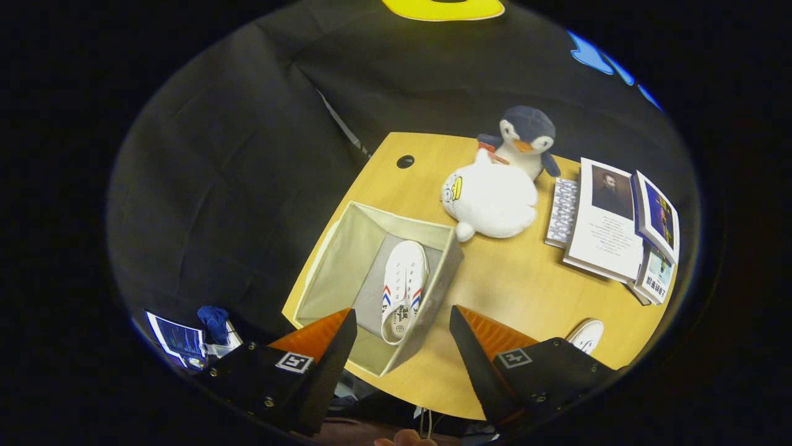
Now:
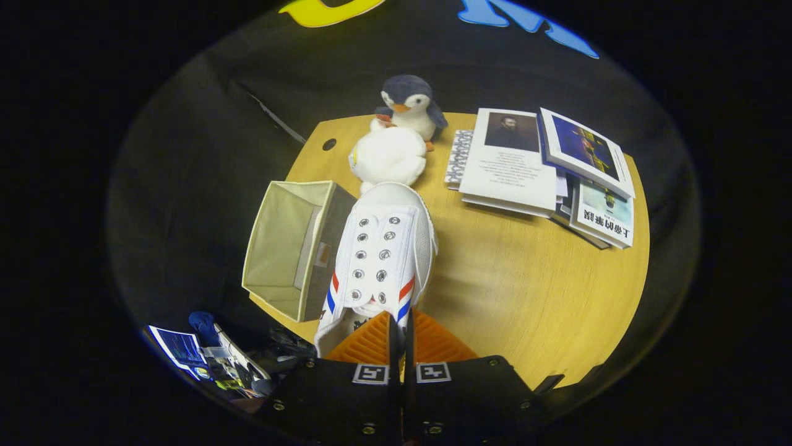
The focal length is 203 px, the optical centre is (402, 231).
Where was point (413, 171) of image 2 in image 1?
[523, 223]
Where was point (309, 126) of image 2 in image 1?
[377, 133]
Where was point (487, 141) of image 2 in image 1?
[593, 201]
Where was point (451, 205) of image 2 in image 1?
[544, 260]
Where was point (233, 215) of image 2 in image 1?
[274, 215]
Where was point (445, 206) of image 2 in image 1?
[539, 260]
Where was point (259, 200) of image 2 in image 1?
[306, 204]
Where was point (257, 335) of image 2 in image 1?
[267, 338]
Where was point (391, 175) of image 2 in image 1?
[500, 224]
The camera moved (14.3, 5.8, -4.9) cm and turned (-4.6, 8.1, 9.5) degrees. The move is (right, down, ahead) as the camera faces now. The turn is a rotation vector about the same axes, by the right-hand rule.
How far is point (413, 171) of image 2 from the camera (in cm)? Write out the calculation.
In image 1: (523, 223)
Lens distortion: too large to triangulate
Depth ≈ 38.9 cm
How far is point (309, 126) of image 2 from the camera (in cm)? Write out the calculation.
In image 1: (377, 133)
Lens distortion: too large to triangulate
Depth ≈ 81.8 cm
